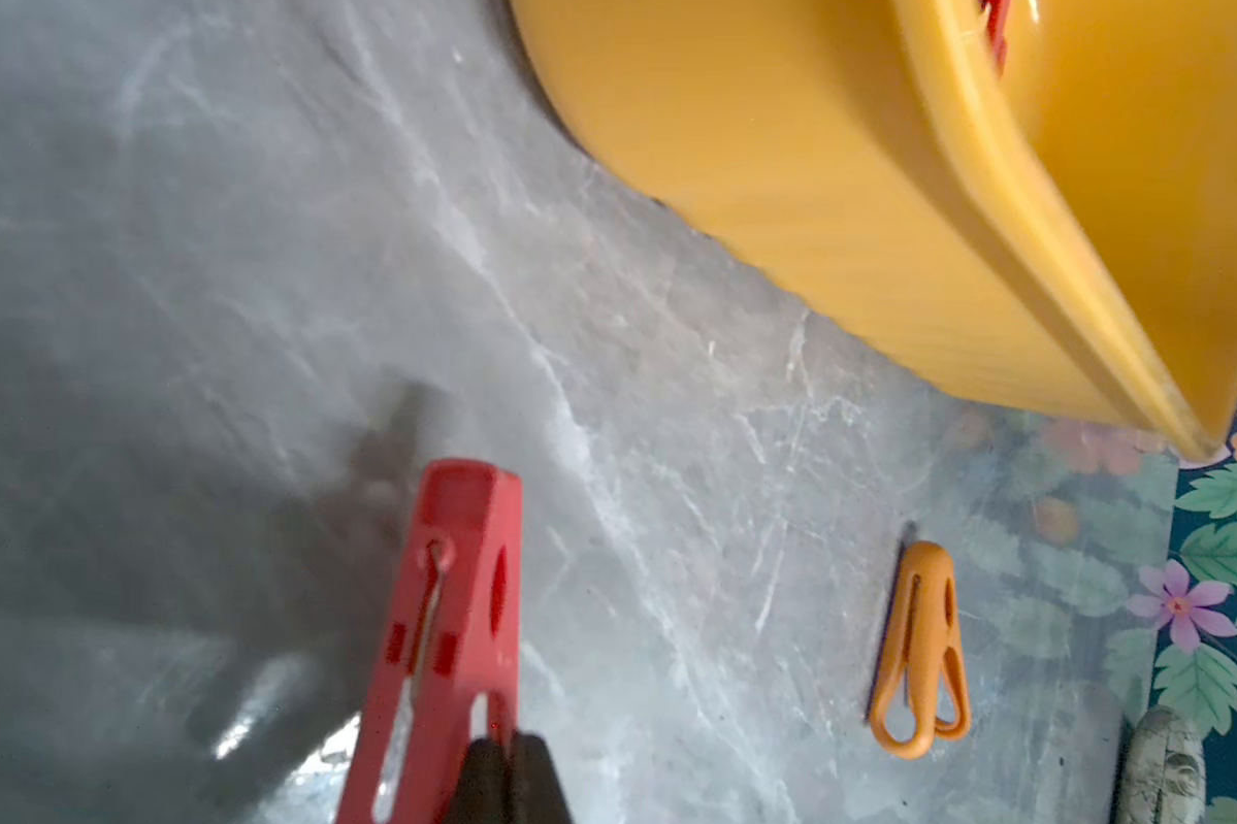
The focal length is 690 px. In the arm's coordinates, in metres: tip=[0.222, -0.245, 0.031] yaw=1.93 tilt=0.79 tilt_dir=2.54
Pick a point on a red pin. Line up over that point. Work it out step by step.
Red pin: pixel (449, 677)
Going straight down, the gripper lands at: (434, 706)
Gap right in the image ≈ -0.015 m, ignoring height (the point only appears right of the landing spot because of the viewpoint)
Gap up in the image ≈ 0.018 m
Image right, in the arm's axes = (cos(yaw), sin(yaw)) = (cos(1.93), sin(1.93)) = (-0.352, 0.936)
Image up, in the arm's axes = (-sin(yaw), cos(yaw)) = (-0.936, -0.352)
Move = gap right × image right + gap up × image up = -0.015 × (-0.352, 0.936) + 0.018 × (-0.936, -0.352) = (-0.012, -0.020) m
Target = tip + move = (0.222, -0.245) + (-0.012, -0.020) = (0.210, -0.265) m
Length of the move = √((-0.012)² + (-0.020)²) = 0.023 m
Lined up before moving (within 0.02 m)? 0.023 ≥ 0.02, so no
